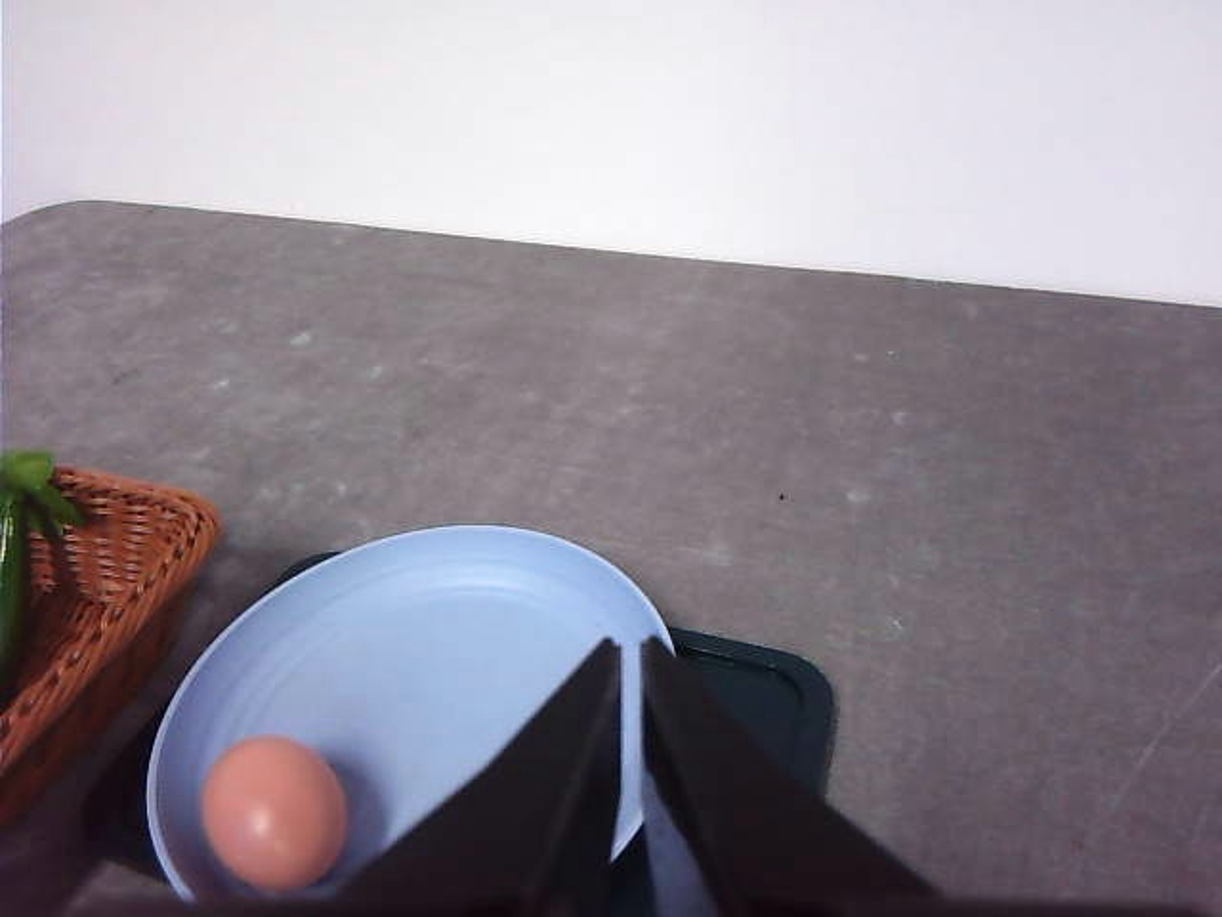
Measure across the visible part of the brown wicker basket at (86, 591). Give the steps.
Actual size ≈ 14.3 cm
Edge pixels: (16, 818), (144, 484)
Size in the image = √((144 − 16)² + (818 − 484)²) = 358 px
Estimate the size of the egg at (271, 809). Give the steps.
Actual size ≈ 5.3 cm
Edge pixels: (220, 757), (329, 867)
Size in the image = √((329 − 220)² + (867 − 757)²) = 155 px
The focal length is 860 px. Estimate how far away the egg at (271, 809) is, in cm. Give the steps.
Distance from the camera = focal length × actual size ÷ size in the image = 860 × 5.3 ÷ 155 = 29.4 cm
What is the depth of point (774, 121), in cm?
65.1
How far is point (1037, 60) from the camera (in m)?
0.577
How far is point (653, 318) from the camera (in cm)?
65.0
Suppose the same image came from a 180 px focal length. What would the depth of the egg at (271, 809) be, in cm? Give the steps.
Distance from the camera = focal length × actual size ÷ size in the image = 180 × 5.3 ÷ 155 = 6.2 cm
